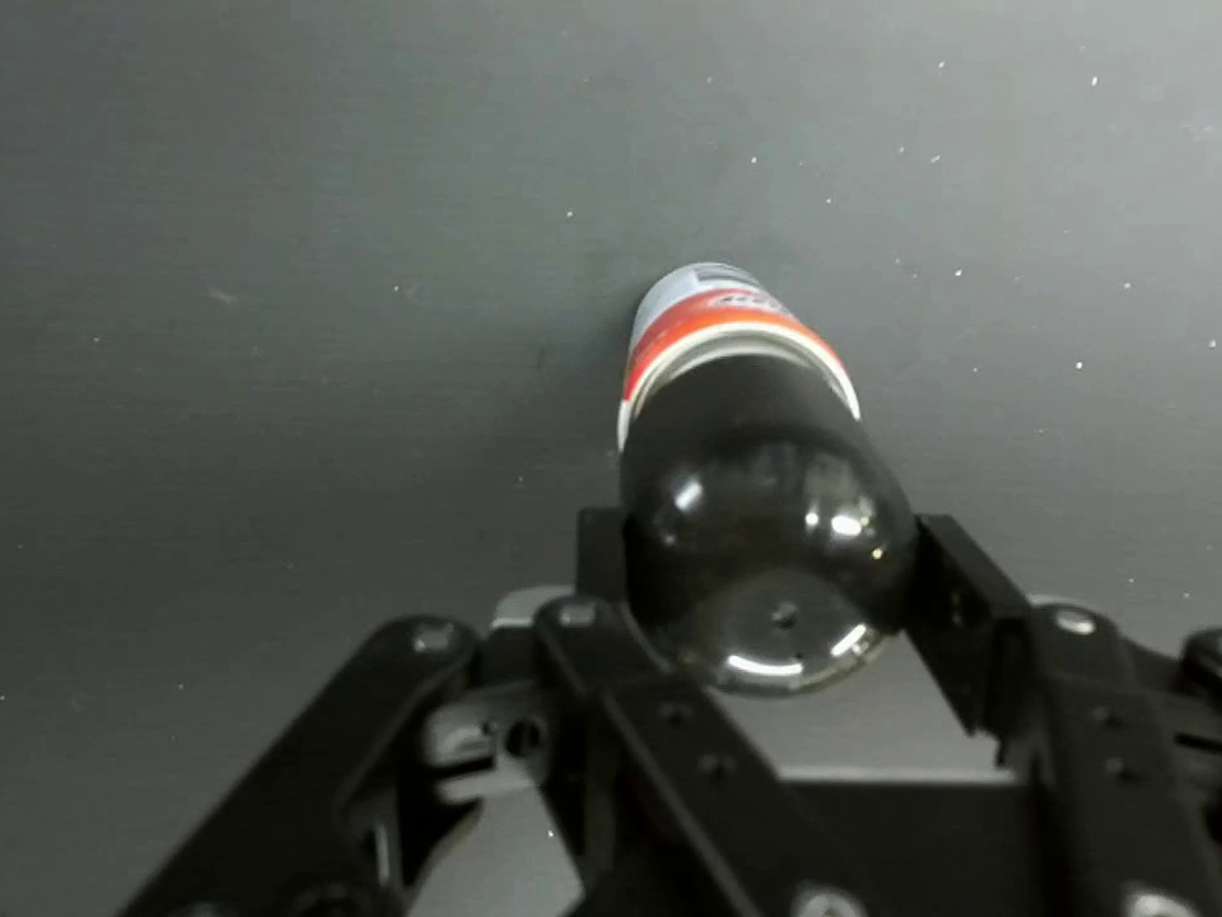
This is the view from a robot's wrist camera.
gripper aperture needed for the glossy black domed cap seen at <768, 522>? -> 48 mm wide.
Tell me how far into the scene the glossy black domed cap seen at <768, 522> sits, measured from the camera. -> 147 mm or so.
